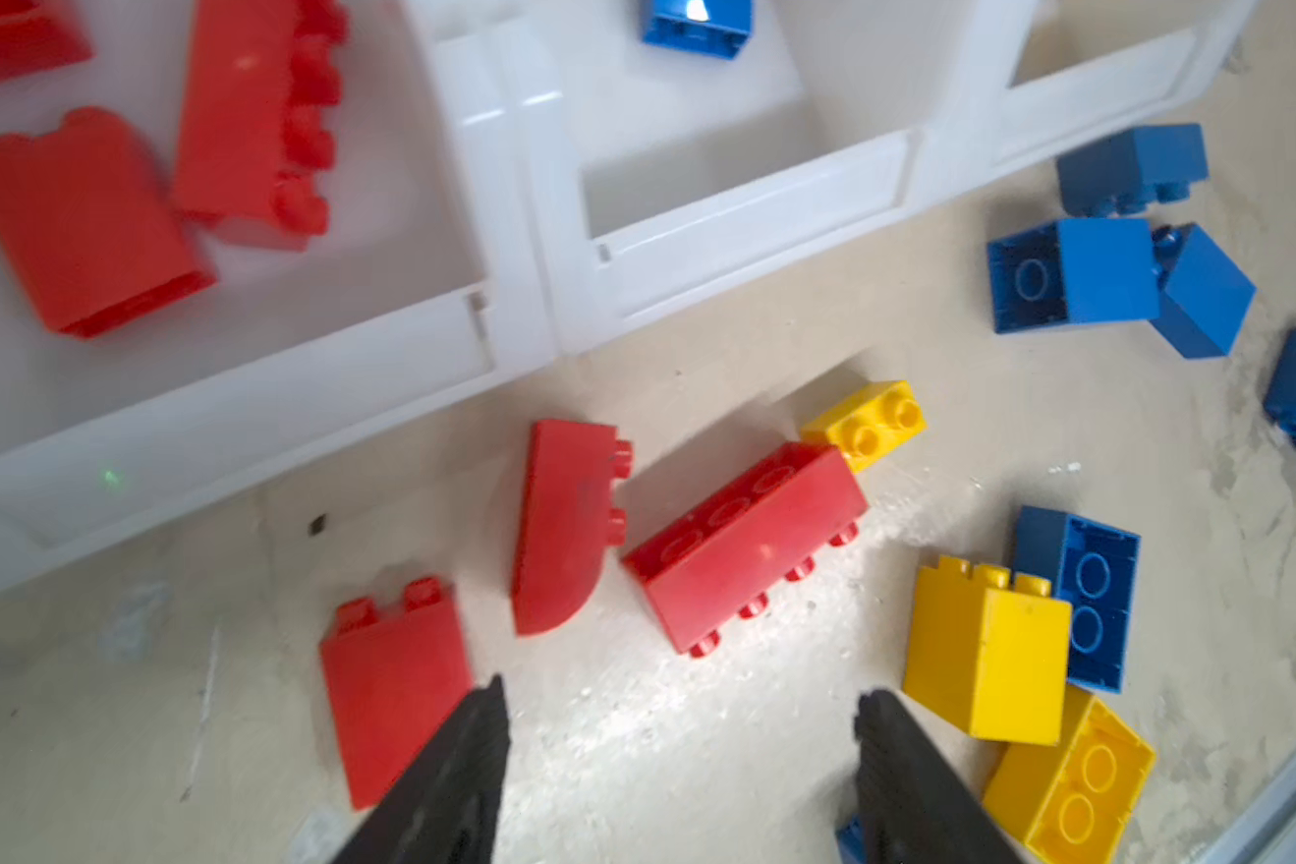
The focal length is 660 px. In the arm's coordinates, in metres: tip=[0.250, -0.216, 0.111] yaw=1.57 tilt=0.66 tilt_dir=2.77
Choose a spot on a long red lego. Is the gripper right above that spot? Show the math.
Long red lego: pixel (746, 543)
Where the gripper would land: (588, 600)
Offset right in the picture ≈ 0.036 m
Offset up in the picture ≈ 0.016 m
Picture right, in the arm's axes = (cos(yaw), sin(yaw)) = (cos(1.57), sin(1.57)) = (0.001, 1.000)
Picture up, in the arm's axes = (-sin(yaw), cos(yaw)) = (-1.000, 0.001)
Move = offset right × picture right + offset up × picture up = 0.036 × (0.001, 1.000) + 0.016 × (-1.000, 0.001) = (-0.016, 0.036) m
Target = tip + move = (0.250, -0.216) + (-0.016, 0.036) = (0.234, -0.180) m
Distance to move = √((-0.016)² + 0.036²) = 0.039 m
Lined up (within 0.02 m)? 0.039 ≥ 0.02, so no
